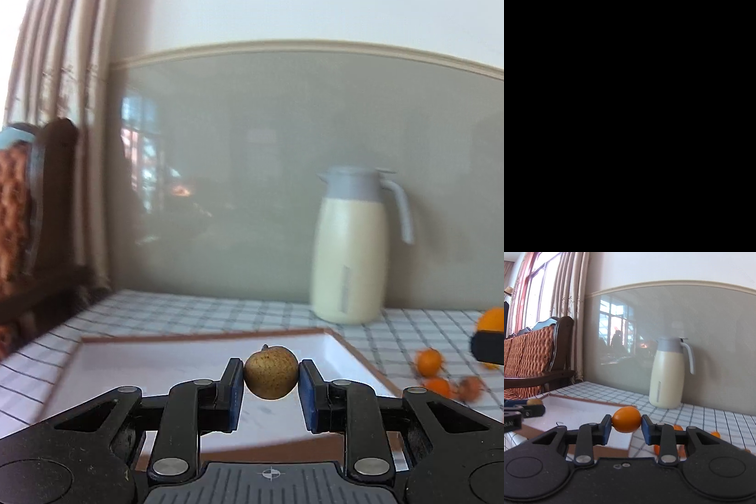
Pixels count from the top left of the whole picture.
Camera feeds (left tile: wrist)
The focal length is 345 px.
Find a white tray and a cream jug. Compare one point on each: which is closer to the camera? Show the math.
White tray: at (189, 358), depth ≈ 42.0 cm
Cream jug: at (349, 248), depth ≈ 56.0 cm
Comparison: 42.0 < 56.0
Closer to the camera: white tray
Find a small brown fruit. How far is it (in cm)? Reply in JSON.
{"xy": [271, 373], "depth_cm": 12.8}
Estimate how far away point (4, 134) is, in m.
0.606
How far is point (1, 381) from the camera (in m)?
0.326
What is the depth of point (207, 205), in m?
0.717
